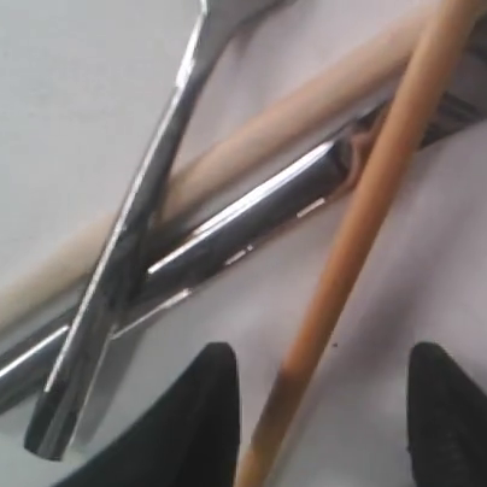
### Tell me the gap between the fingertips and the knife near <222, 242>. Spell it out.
two inches

